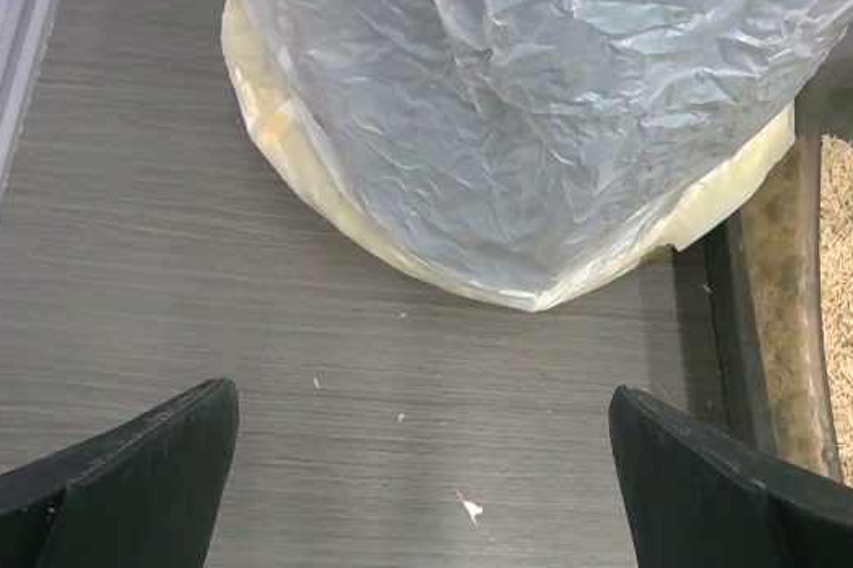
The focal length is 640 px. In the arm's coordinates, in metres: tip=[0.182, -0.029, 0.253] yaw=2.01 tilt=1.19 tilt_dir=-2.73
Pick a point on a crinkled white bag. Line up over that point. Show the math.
Crinkled white bag: pixel (519, 111)
Spot straight below the gripper: (391, 476)
Error right in the picture ≈ 0.033 m
Error up in the picture ≈ 0.101 m
Picture right, in the arm's axes = (cos(yaw), sin(yaw)) = (cos(2.01), sin(2.01)) = (-0.425, 0.905)
Picture up, in the arm's axes = (-sin(yaw), cos(yaw)) = (-0.905, -0.425)
Move = error right × picture right + error up × picture up = 0.033 × (-0.425, 0.905) + 0.101 × (-0.905, -0.425) = (-0.105, -0.013) m
Goal = tip + move = (0.182, -0.029) + (-0.105, -0.013) = (0.077, -0.042) m
Length of the move = √((-0.105)² + (-0.013)²) = 0.106 m
Lined up before moving (within 0.02 m)? 0.106 ≥ 0.02, so no
